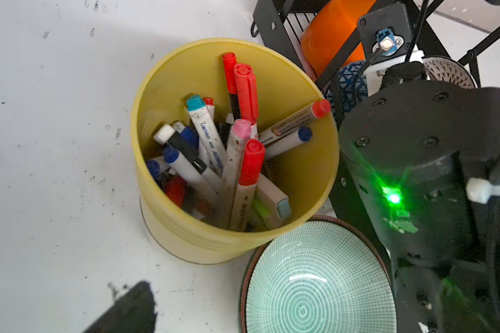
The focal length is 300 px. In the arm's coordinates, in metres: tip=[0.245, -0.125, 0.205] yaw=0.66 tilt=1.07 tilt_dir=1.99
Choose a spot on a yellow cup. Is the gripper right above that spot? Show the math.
Yellow cup: at (188, 72)
Going straight down, the gripper lands at: (196, 312)
Offset right in the picture ~ -0.044 m
Offset up in the picture ~ 0.120 m
Picture right, in the arm's axes = (cos(yaw), sin(yaw)) = (cos(0.66), sin(0.66)) = (0.790, 0.613)
Picture up, in the arm's axes = (-sin(yaw), cos(yaw)) = (-0.613, 0.790)
Move = offset right * picture right + offset up * picture up = -0.044 * (0.790, 0.613) + 0.120 * (-0.613, 0.790) = (-0.108, 0.068) m
Target = tip + move = (0.245, -0.125) + (-0.108, 0.068) = (0.137, -0.057) m
Length of the move = sqrt((-0.108)**2 + 0.068**2) = 0.128 m
Lined up (within 0.02 m)? 0.128 >= 0.02, so no
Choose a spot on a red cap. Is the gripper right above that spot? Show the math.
Red cap: at (255, 151)
Going straight down, the gripper lands at: (196, 312)
Offset right in the picture ~ 0.001 m
Offset up in the picture ~ 0.071 m
Picture right, in the arm's axes = (cos(yaw), sin(yaw)) = (cos(0.66), sin(0.66)) = (0.790, 0.613)
Picture up, in the arm's axes = (-sin(yaw), cos(yaw)) = (-0.613, 0.790)
Move = offset right * picture right + offset up * picture up = 0.001 * (0.790, 0.613) + 0.071 * (-0.613, 0.790) = (-0.043, 0.057) m
Target = tip + move = (0.245, -0.125) + (-0.043, 0.057) = (0.202, -0.068) m
Length of the move = sqrt((-0.043)**2 + 0.057**2) = 0.071 m
Lined up (within 0.02 m)? 0.071 >= 0.02, so no
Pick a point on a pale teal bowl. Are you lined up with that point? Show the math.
Pale teal bowl: at (320, 303)
Going straight down, the gripper lands at: (196, 312)
Offset right in the picture ~ 0.092 m
Offset up in the picture ~ 0.004 m
Picture right, in the arm's axes = (cos(yaw), sin(yaw)) = (cos(0.66), sin(0.66)) = (0.790, 0.613)
Picture up, in the arm's axes = (-sin(yaw), cos(yaw)) = (-0.613, 0.790)
Move = offset right * picture right + offset up * picture up = 0.092 * (0.790, 0.613) + 0.004 * (-0.613, 0.790) = (0.070, 0.060) m
Target = tip + move = (0.245, -0.125) + (0.070, 0.060) = (0.315, -0.065) m
Length of the move = sqrt(0.070**2 + 0.060**2) = 0.092 m
Lined up (within 0.02 m)? 0.092 >= 0.02, so no
